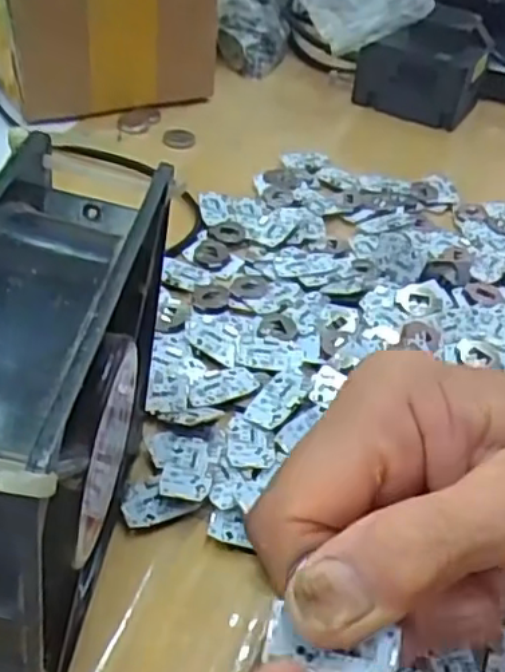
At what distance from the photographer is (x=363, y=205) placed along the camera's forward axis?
435 millimetres

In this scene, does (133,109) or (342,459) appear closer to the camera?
(342,459)

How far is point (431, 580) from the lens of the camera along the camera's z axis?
0.522ft

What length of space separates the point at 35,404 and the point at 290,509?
0.064m

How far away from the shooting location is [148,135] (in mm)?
487

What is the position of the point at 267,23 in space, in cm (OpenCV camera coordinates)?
(1.1, -22.2, 58.4)

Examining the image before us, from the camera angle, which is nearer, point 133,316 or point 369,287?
point 133,316

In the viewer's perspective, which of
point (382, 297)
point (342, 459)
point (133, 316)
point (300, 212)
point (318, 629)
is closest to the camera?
point (318, 629)

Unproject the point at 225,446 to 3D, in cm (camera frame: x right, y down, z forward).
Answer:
(-1.0, 4.2, 28.7)

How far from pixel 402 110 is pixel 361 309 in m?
0.248

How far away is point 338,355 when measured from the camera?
1.035 ft

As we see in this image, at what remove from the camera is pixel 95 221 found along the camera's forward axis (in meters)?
0.213

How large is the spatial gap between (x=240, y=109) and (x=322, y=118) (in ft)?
0.223

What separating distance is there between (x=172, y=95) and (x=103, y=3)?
72 mm

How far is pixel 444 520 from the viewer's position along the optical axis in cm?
16.4

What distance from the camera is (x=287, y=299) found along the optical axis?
361 mm

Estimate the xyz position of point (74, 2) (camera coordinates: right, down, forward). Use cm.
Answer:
(-9.9, -18.3, 45.5)

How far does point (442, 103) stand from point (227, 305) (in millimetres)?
263

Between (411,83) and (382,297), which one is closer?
(382,297)

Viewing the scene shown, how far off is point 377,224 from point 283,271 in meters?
0.072

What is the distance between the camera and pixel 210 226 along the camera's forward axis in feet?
1.330

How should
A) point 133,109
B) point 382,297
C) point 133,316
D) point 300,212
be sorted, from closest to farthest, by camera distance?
point 133,316 → point 382,297 → point 300,212 → point 133,109

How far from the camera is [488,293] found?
14.52 inches
